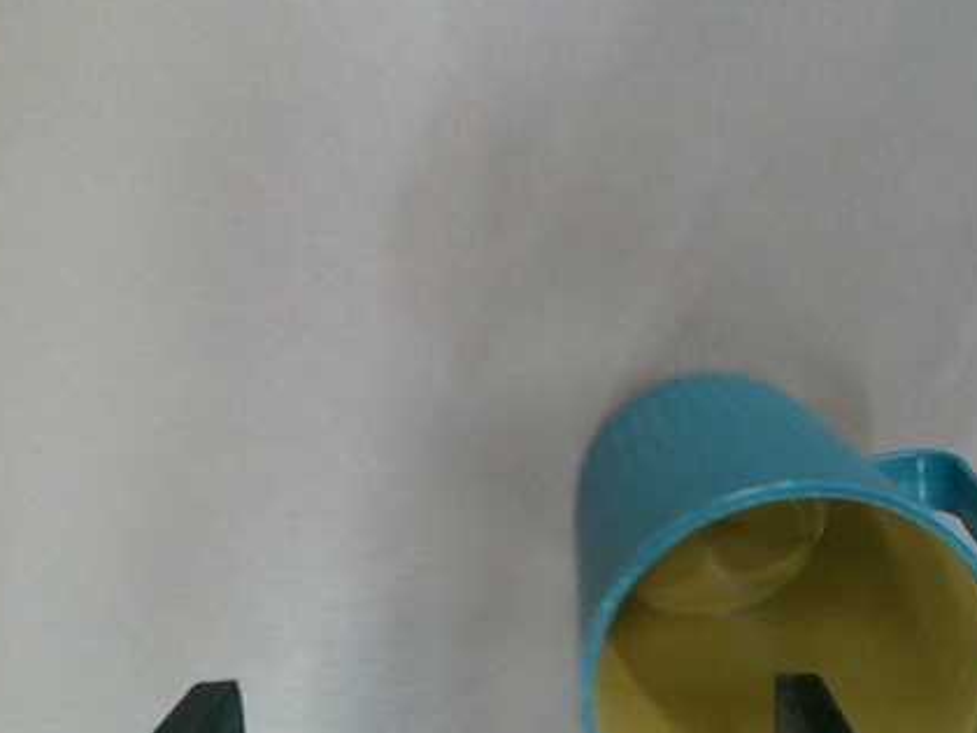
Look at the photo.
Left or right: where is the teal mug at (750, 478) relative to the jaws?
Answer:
right
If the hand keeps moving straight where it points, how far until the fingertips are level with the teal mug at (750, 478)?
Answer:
around 15 mm
